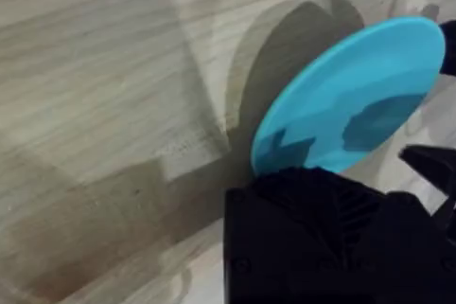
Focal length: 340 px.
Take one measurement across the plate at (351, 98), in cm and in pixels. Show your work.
Actual span ≈ 11.3 cm
Opposite edges: (255, 174), (441, 28)
Apparent span = √((441 - 255)² + (174 - 28)²) = 236 px
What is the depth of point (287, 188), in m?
0.168
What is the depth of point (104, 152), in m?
0.130
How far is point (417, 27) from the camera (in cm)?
15.6
